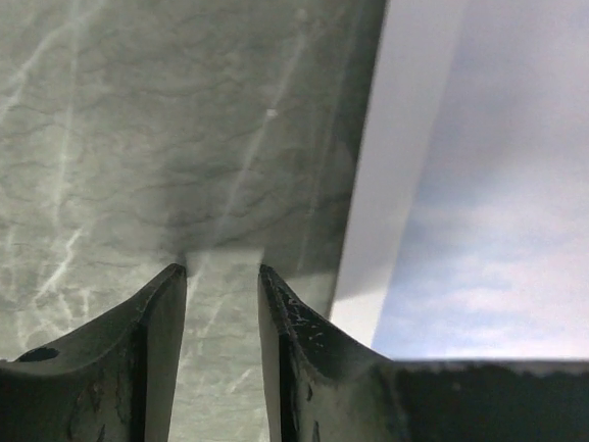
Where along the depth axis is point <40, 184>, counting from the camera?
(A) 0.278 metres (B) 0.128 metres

(B) 0.128 metres

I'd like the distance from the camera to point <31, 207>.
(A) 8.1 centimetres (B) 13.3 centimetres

(B) 13.3 centimetres

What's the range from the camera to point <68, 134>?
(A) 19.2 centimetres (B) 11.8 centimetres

(B) 11.8 centimetres

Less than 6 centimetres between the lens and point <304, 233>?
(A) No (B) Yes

(A) No

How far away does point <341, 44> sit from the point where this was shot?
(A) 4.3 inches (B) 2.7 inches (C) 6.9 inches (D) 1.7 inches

(A) 4.3 inches

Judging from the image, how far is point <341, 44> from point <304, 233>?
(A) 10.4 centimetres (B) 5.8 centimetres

(B) 5.8 centimetres

